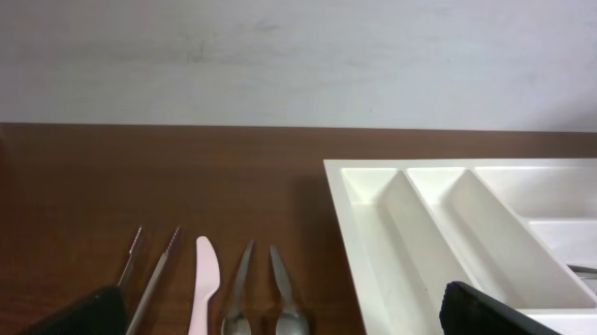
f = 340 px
> Tell me whether the hand should shift up or down, as the wrist camera sees it, to point at the spoon seen at (292, 330).
Down
> Does the thin metal utensil seen at (151, 287) lie left or right of the jaws?
Left
> gripper pushed 50 cm where it points... still short of the tray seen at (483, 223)? (yes/no)
No
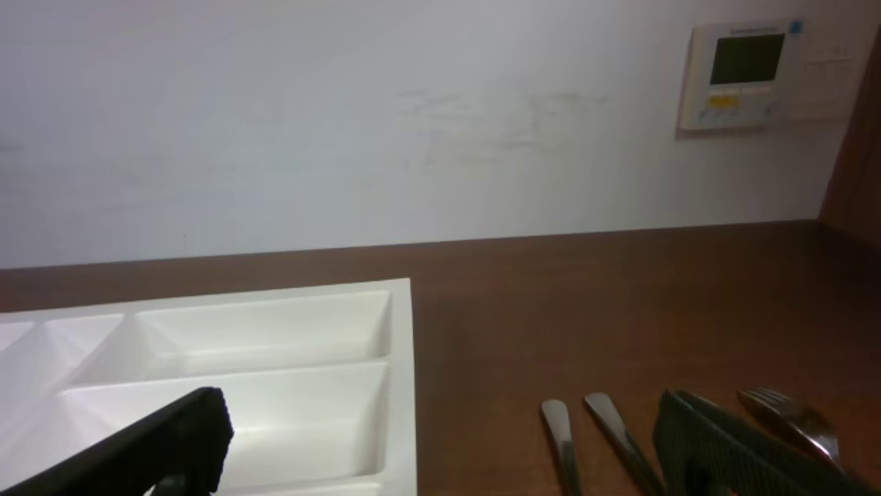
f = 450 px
> Tell me whether the hand should shift up or down, as the wrist camera sees it, to point at the thin metal utensil seen at (555, 411).
Down
> Does the fork seen at (790, 419) lie left or right of the jaws?
Right
> gripper pushed 27 cm where it points... still short of the thin metal utensil seen at (555, 411)? (yes/no)
No
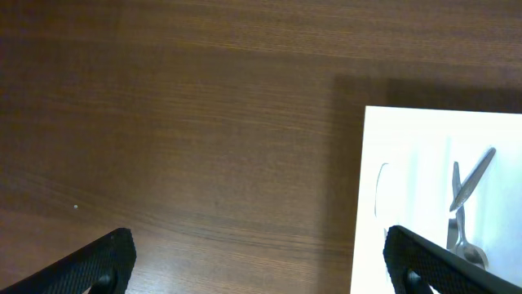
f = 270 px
> Does the thin metal utensil seen at (468, 187) lie left or right of the jaws?
Right
> gripper pushed 30 cm where it points... still short of the thin metal utensil seen at (468, 187)? (yes/no)
No
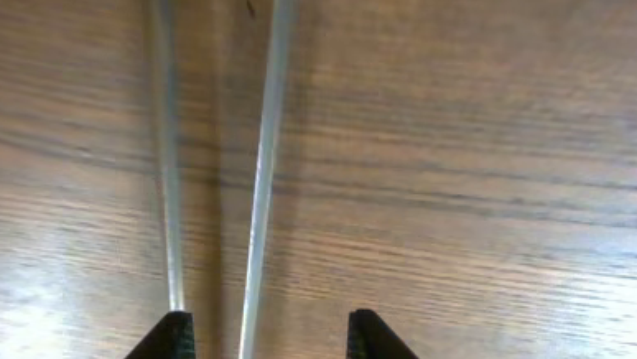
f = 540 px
> gripper pushed 13 cm where it points... still short of the thin metal utensil seen at (282, 23)? (yes/no)
No
